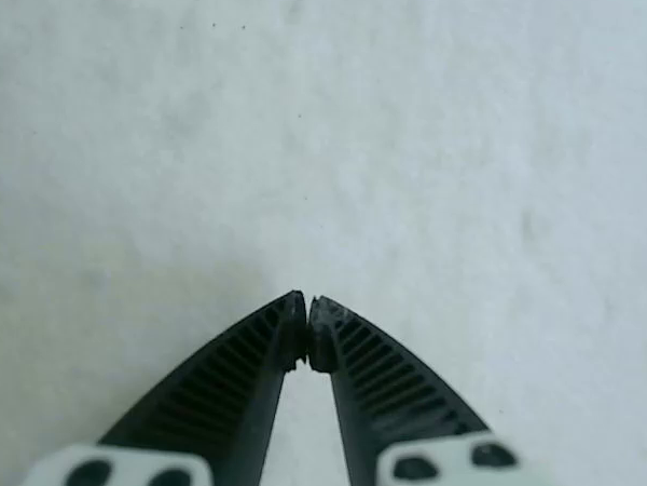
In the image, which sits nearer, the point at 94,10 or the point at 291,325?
the point at 291,325

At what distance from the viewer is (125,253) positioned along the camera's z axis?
155mm

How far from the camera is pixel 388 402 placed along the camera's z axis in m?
0.096

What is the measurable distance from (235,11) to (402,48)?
63 millimetres

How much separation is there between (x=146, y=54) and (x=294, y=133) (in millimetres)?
55

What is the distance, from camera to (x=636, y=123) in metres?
0.200

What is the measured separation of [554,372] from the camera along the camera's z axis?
0.184 metres

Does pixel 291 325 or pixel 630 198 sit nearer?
pixel 291 325

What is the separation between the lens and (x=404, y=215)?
175mm

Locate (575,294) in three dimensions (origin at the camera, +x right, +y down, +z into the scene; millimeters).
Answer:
(98, 20, 187)

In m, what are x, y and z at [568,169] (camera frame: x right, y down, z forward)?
(0.098, -0.030, 0.192)

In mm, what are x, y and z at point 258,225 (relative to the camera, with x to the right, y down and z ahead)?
(-22, -6, 164)

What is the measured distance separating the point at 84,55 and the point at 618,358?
0.733ft

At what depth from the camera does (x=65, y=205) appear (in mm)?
154

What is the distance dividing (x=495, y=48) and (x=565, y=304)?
0.342 ft

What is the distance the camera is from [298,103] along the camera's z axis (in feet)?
0.568

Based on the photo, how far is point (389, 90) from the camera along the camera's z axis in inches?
7.13

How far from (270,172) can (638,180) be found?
0.501 feet

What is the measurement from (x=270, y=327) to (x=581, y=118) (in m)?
0.158

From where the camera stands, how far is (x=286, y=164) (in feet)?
0.555

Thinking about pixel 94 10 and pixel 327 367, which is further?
pixel 94 10
